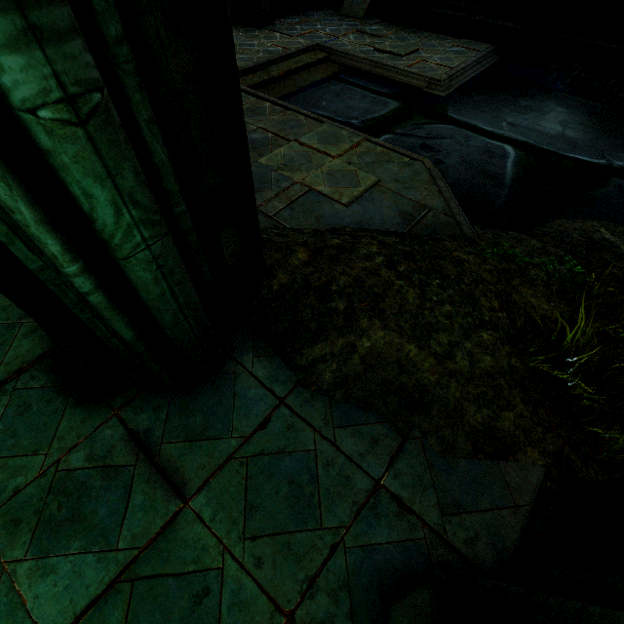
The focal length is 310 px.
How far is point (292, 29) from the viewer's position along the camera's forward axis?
8.22 meters

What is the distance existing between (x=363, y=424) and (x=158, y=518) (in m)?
1.35

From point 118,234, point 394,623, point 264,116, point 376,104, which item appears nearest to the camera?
point 118,234

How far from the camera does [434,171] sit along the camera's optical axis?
4340 mm

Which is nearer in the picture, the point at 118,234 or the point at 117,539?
the point at 118,234

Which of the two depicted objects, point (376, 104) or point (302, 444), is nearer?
point (302, 444)

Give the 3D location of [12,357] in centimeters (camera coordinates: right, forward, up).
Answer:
(-225, 234, -34)

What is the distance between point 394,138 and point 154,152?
5.36 metres

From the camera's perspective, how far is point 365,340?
2340mm

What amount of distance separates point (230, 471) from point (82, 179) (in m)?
1.74

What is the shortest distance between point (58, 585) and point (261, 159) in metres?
4.60

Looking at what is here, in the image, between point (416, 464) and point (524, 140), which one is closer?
point (416, 464)

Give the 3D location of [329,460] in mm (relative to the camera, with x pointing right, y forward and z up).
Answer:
(110, 2014, -960)

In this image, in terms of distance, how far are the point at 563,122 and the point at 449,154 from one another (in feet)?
9.49

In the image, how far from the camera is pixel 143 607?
5.23 ft

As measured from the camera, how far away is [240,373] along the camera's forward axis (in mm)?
2350

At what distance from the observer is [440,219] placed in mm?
3746

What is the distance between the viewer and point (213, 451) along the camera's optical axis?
80.3 inches

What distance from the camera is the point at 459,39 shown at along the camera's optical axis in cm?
816

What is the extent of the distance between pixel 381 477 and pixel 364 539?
0.35 meters

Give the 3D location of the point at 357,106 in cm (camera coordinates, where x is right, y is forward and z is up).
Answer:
(91, 627, 412)

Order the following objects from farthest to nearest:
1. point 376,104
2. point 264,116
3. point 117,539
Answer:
point 376,104, point 264,116, point 117,539

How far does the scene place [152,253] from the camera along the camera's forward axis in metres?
1.34
